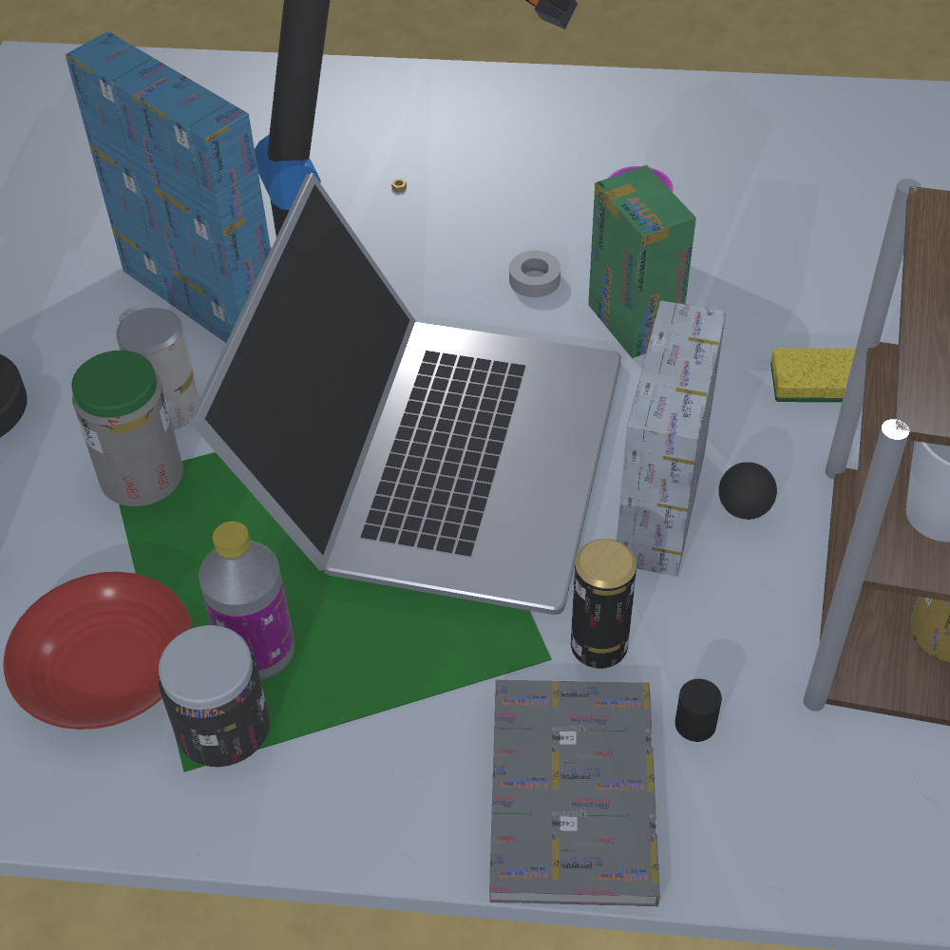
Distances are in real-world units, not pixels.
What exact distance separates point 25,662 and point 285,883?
0.326 metres

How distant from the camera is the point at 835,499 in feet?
4.791

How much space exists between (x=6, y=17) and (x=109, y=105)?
2.411 meters

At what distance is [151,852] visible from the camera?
1.238 meters

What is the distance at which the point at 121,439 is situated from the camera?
139.7cm

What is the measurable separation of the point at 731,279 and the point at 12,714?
911mm

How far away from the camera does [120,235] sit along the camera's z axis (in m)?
1.657

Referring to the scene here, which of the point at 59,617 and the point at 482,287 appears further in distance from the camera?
the point at 482,287

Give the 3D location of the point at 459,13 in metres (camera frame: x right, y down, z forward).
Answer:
(-0.039, -1.134, 3.607)

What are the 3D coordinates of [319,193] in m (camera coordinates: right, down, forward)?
(-0.160, -0.289, 1.506)

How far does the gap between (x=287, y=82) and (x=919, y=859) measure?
94.8 centimetres

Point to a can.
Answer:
(602, 602)

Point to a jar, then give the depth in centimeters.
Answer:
(214,695), 120.9 centimeters

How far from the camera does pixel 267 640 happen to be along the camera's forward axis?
1307mm

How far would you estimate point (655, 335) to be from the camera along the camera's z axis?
1342 millimetres

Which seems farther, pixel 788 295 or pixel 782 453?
pixel 788 295

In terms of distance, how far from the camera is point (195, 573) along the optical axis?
1.426 meters

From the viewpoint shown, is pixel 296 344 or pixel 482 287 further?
pixel 482 287

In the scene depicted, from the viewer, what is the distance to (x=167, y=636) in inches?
53.66
